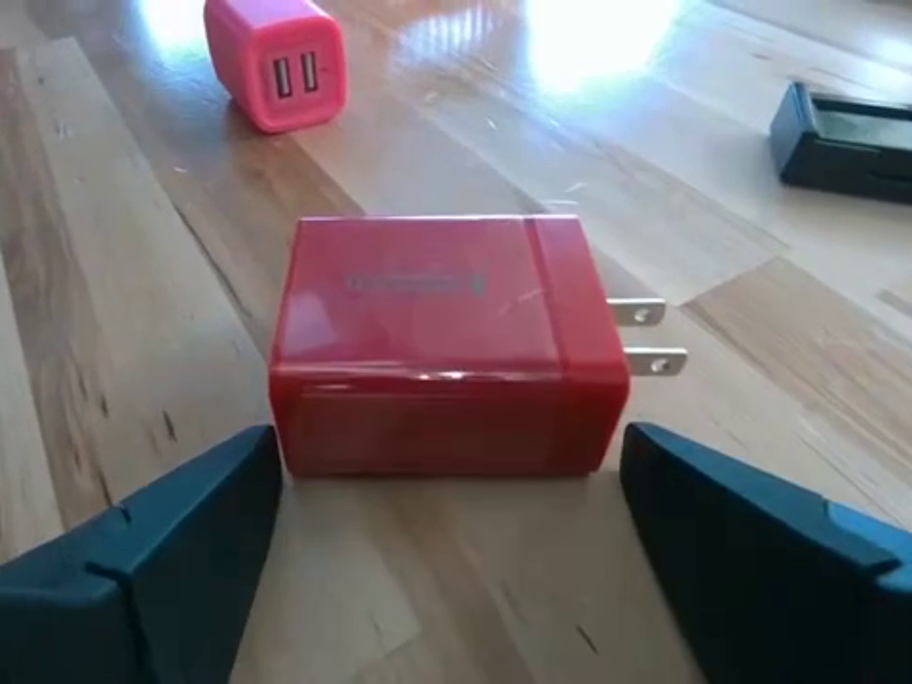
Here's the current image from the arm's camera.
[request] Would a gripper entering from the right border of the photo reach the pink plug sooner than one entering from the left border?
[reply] no
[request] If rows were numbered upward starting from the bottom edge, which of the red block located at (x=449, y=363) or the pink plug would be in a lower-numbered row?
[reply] the red block
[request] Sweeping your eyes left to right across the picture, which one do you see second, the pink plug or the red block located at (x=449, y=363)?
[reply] the red block
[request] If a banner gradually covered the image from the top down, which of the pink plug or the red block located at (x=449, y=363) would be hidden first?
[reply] the pink plug
